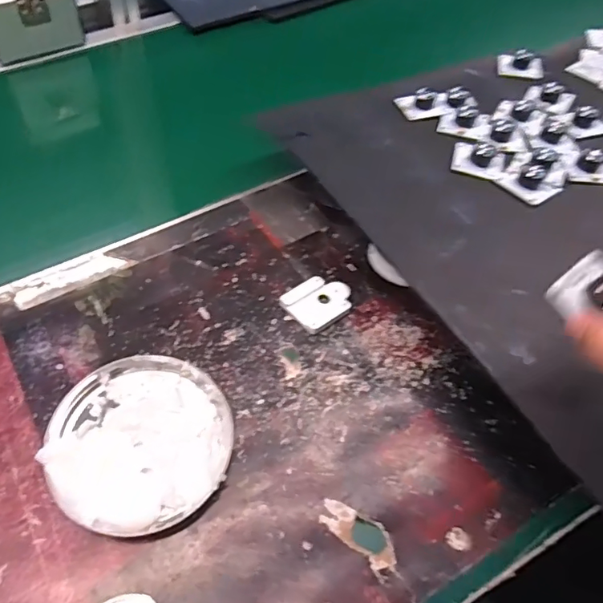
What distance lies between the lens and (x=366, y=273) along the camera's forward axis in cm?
47.0

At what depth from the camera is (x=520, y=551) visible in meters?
0.33

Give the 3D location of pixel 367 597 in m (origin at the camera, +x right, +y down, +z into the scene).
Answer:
(0.037, 0.178, 0.309)

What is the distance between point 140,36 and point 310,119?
429mm

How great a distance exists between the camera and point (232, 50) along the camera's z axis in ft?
2.78

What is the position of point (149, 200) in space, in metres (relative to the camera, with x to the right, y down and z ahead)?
(-0.326, -0.214, 1.042)

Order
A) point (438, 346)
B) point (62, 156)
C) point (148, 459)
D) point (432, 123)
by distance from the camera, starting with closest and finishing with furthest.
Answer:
point (148, 459) → point (438, 346) → point (432, 123) → point (62, 156)

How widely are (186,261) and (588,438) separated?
331mm

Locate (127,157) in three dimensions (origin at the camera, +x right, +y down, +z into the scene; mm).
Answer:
(-345, -280, 958)

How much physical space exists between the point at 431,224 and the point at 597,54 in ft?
1.32

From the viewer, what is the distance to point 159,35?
794 mm

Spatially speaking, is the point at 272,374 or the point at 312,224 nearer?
the point at 272,374

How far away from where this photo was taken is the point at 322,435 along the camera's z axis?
14.50 inches

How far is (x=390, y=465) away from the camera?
36.0cm

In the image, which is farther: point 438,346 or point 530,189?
point 530,189

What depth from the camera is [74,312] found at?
418 millimetres

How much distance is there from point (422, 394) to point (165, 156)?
30.48 inches

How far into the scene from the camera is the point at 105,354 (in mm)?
394

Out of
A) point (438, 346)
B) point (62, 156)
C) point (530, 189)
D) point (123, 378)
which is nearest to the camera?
point (123, 378)

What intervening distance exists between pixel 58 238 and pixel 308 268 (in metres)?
0.74

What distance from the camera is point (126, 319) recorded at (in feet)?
1.37

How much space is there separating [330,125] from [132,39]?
0.46 m

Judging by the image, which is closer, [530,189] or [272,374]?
[272,374]
